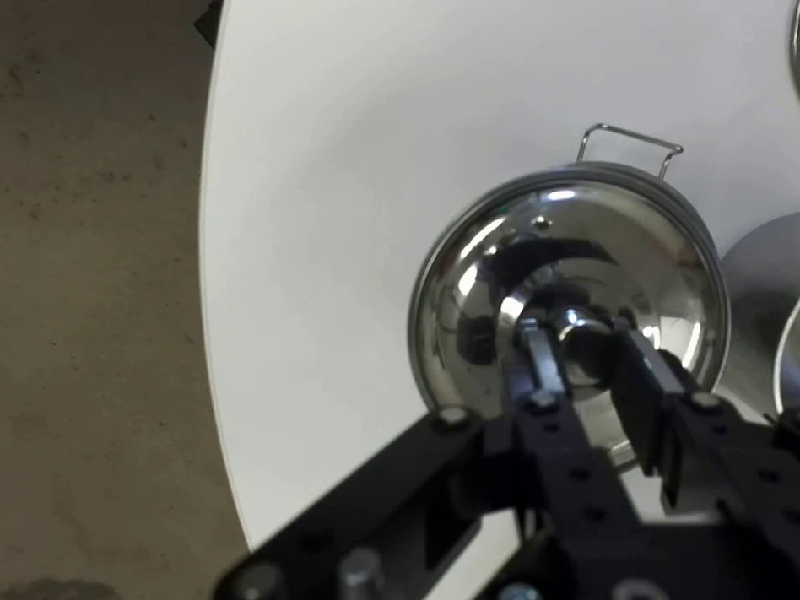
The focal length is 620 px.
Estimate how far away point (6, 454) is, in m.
1.081
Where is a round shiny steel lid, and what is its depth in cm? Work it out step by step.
Position in the image: (581, 247)
Endpoints: (428, 255), (726, 347)
Apparent size = sqrt((726 - 428)^2 + (347 - 255)^2) = 312 px
Real size: about 9.3 cm
Distance from the camera = focal length * real size / apparent size = 620 * 9.3 / 312 = 18.5 cm
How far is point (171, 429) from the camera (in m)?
1.083
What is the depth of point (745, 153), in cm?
26.1
